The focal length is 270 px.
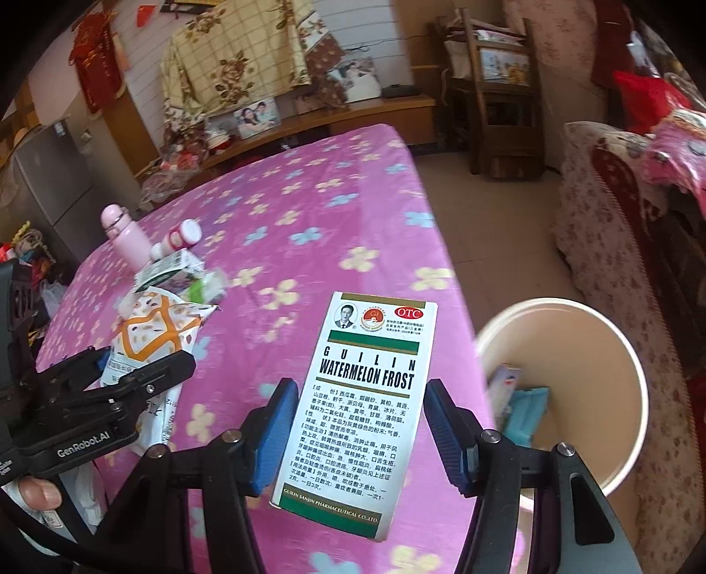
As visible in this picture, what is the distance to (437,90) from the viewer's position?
3.737 feet

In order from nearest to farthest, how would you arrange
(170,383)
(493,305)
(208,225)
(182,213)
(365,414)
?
(365,414)
(170,383)
(208,225)
(182,213)
(493,305)

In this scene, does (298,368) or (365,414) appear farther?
(298,368)

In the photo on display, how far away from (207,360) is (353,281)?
174 millimetres

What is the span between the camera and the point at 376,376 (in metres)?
0.103

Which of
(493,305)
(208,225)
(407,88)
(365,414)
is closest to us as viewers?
(365,414)

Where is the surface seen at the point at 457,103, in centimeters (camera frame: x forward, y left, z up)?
(112.2, -56.6, 117.0)

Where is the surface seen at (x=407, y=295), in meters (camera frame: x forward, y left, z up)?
(0.244, -0.045, 0.015)

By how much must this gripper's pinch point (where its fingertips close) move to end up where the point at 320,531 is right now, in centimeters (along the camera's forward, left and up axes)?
(0.9, 2.6, -11.2)

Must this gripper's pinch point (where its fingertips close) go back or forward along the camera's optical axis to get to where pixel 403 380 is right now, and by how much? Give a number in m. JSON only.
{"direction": "back", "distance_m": 0.029}

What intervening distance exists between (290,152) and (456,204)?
731mm

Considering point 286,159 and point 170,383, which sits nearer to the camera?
point 170,383

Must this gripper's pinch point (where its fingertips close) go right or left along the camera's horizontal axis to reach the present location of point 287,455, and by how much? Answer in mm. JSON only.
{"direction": "left", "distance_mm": 28}

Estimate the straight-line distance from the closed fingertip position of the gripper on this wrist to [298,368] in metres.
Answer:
0.107

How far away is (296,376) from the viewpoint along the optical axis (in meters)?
0.218

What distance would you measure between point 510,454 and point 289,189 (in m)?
0.506

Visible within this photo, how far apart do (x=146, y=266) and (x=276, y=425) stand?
522 millimetres

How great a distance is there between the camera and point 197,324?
0.154m

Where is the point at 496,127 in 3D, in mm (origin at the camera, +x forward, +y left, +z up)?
(903, -633, 837)

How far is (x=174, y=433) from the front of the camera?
0.669ft

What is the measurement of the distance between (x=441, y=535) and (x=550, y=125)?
1.585 m

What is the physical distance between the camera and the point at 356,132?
60.2 centimetres

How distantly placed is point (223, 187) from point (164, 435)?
668mm

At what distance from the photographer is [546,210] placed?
911 mm

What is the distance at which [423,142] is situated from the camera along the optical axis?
1207 millimetres

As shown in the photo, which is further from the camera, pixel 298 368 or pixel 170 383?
pixel 298 368

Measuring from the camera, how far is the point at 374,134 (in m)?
0.554
